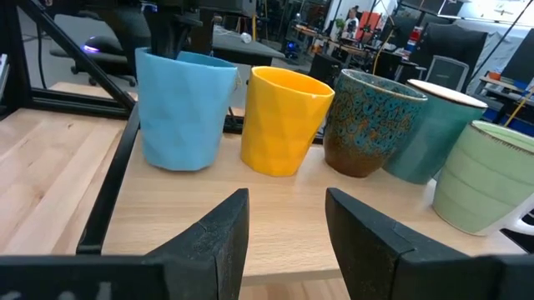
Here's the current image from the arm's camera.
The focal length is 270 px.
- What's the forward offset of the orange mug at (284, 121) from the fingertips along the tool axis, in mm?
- 158 millimetres along the approach axis.
